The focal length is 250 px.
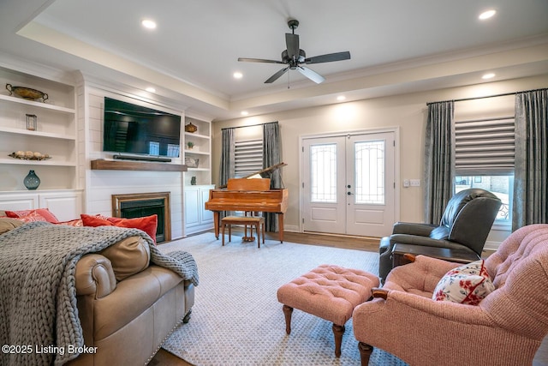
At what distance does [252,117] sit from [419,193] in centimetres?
392

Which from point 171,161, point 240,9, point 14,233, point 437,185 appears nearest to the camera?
point 14,233

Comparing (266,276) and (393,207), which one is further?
(393,207)

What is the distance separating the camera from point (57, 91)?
3729 millimetres

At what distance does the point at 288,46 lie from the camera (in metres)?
2.79

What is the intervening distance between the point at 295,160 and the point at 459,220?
141 inches

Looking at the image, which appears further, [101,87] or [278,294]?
[101,87]

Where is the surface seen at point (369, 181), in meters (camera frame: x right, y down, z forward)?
(1.86, -0.03, 4.80)

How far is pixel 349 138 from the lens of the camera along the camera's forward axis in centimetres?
493

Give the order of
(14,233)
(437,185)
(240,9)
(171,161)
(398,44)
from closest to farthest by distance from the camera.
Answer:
(14,233) → (240,9) → (398,44) → (437,185) → (171,161)

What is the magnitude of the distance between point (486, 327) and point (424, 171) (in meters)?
3.79

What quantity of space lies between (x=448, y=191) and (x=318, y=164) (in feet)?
7.63

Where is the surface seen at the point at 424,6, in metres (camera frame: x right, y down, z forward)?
(1.64, -1.93, 2.69)

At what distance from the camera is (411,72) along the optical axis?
395 cm

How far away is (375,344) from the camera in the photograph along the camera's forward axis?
128 cm

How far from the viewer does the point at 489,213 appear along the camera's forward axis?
2133 millimetres

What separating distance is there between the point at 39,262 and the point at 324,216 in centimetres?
465

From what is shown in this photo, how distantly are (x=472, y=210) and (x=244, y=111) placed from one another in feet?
15.1

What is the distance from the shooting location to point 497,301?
1.00 meters

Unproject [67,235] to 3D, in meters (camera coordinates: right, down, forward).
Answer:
(-1.13, 0.29, 1.35)

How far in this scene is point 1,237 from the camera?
1.39 metres

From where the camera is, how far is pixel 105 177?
12.7 feet

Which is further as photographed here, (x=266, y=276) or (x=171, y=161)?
(x=171, y=161)
